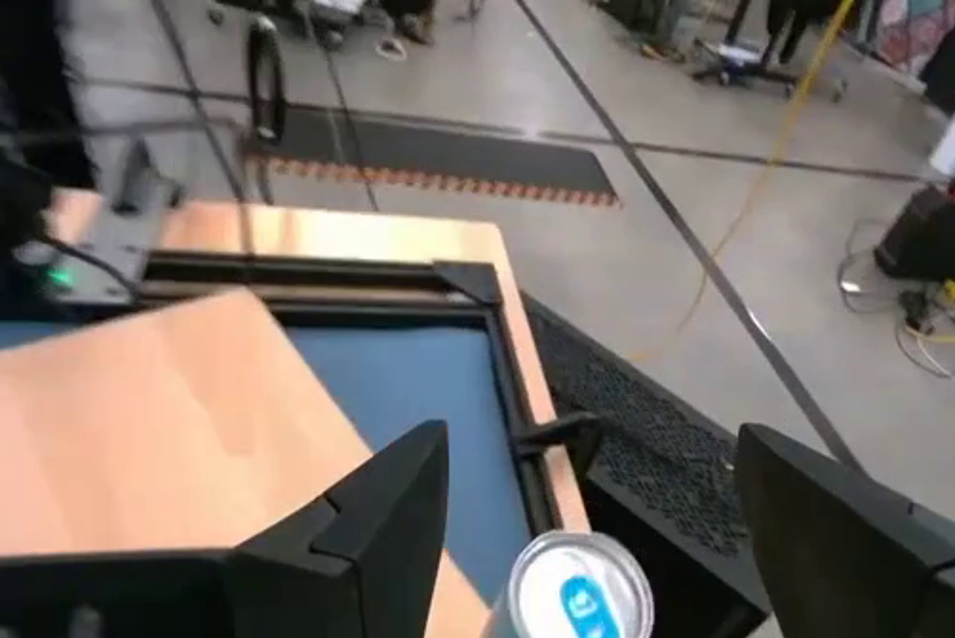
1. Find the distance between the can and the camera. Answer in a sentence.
The range from the camera to the can is 8.3 inches.
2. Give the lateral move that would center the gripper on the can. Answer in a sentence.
Measured left/right from the fingertips, the can sits 0.1 inches to the left.
